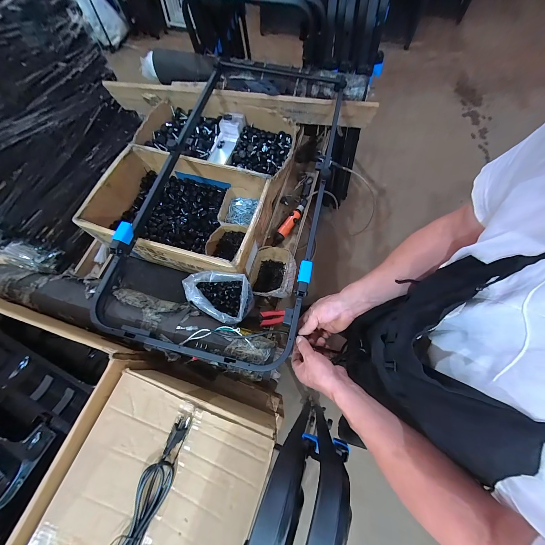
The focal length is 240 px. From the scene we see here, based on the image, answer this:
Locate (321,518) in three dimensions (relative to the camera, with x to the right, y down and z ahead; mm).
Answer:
(67, 336, 324)

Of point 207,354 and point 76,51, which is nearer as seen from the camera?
point 207,354

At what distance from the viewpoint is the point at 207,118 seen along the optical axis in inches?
40.56

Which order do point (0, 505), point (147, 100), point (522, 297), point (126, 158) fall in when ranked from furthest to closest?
point (147, 100) > point (126, 158) > point (0, 505) > point (522, 297)

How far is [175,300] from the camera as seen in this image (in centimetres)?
81.8

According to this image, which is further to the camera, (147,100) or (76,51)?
(76,51)

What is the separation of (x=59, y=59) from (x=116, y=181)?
95.3 cm

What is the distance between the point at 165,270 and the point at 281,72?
893 millimetres

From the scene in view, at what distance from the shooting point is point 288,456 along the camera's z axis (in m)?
0.40

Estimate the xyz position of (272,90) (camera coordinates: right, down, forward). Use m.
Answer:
(0.002, -0.711, 0.925)

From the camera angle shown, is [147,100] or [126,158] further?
[147,100]

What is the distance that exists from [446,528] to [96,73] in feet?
6.89

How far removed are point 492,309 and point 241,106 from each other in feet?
3.56

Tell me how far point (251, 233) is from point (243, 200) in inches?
10.33

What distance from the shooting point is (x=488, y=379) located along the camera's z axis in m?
0.25

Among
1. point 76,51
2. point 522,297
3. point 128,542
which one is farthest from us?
point 76,51

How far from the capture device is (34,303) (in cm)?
60.5

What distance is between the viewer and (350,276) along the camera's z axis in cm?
168.5

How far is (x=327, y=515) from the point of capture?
12.85 inches

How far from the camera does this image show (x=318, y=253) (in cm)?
162.7

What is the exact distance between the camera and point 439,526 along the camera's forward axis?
28.7 cm

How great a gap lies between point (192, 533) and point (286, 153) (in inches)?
43.04

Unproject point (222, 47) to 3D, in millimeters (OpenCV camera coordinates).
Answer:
(-253, -1138, 1202)
